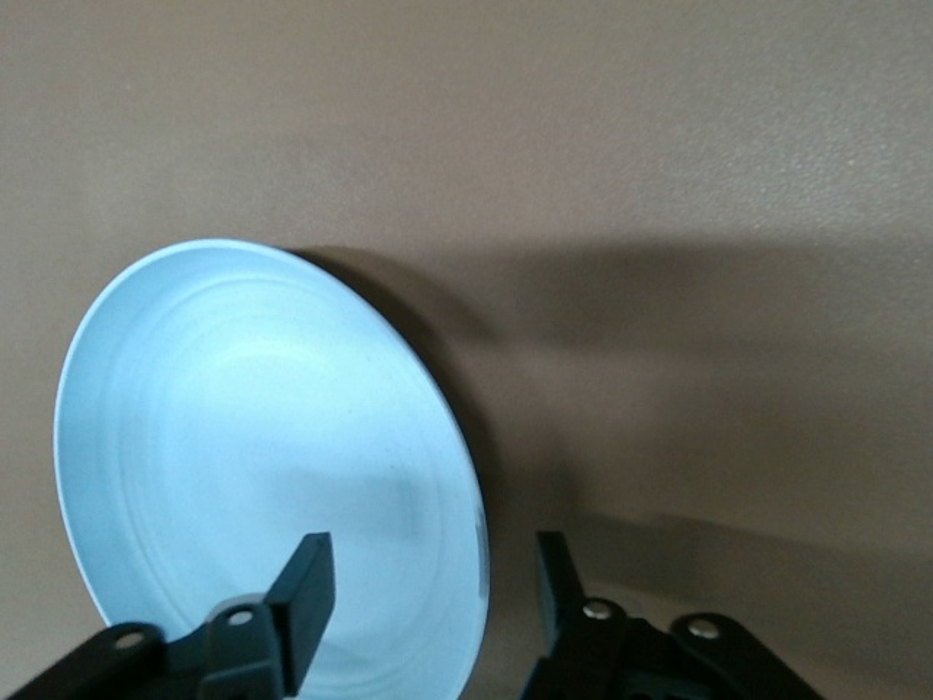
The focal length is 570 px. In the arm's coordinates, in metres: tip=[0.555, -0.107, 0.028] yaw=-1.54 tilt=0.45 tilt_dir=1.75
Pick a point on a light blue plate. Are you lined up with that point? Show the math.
Light blue plate: at (244, 409)
Where the gripper would land: (464, 525)
Offset right in the image ≈ -0.099 m
Offset up in the image ≈ 0.027 m
Image right, in the arm's axes = (cos(yaw), sin(yaw)) = (cos(-1.54), sin(-1.54)) = (0.031, -1.000)
Image up, in the arm's axes = (-sin(yaw), cos(yaw)) = (1.000, 0.031)
Move = offset right · image right + offset up · image up = -0.099 · (0.031, -1.000) + 0.027 · (1.000, 0.031) = (0.024, 0.100) m
New position = tip + move = (0.555, -0.107) + (0.024, 0.100) = (0.579, -0.007) m
Length of the move = √(0.024² + 0.100²) = 0.103 m
Lined up (within 0.02 m)? 0.103 ≥ 0.02, so no
